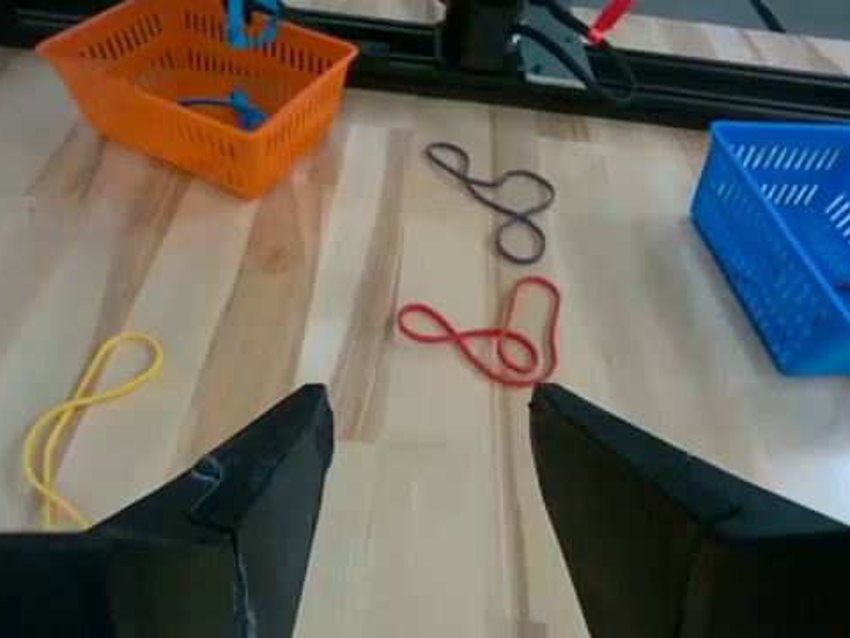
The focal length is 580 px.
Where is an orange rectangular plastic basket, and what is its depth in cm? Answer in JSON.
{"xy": [144, 59], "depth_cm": 38.4}
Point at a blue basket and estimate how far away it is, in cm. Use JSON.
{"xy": [824, 215], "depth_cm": 36.4}
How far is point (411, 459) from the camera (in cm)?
24.8
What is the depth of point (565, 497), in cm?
9.1
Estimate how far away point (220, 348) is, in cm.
27.5
